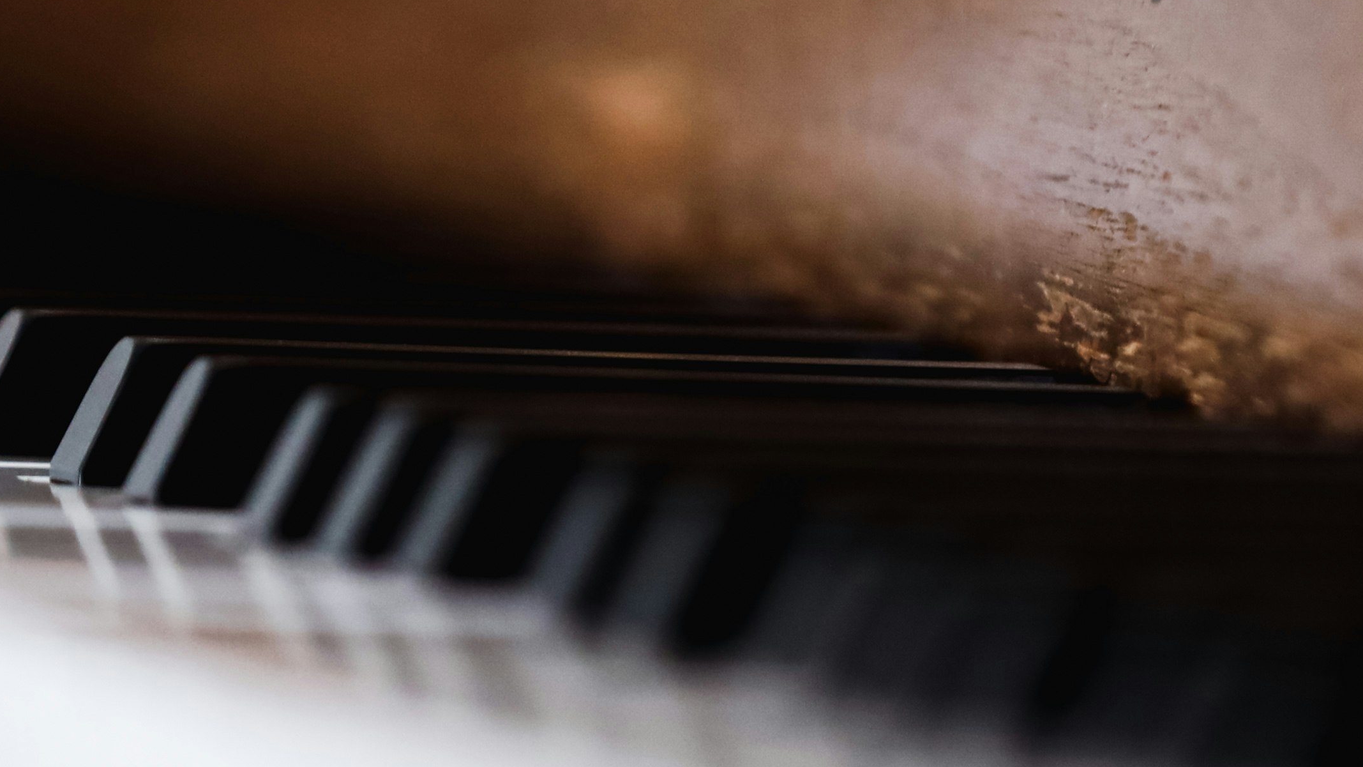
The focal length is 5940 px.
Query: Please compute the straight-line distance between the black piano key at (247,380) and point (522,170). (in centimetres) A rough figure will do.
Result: About 10 centimetres.
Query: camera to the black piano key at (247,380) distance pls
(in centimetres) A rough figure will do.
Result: About 51 centimetres.
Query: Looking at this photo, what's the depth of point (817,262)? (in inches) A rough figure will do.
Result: About 22 inches.
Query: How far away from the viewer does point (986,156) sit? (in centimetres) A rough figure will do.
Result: About 52 centimetres.
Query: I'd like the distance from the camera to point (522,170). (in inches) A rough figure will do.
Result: About 23 inches.
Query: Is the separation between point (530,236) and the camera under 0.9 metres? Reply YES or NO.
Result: YES.
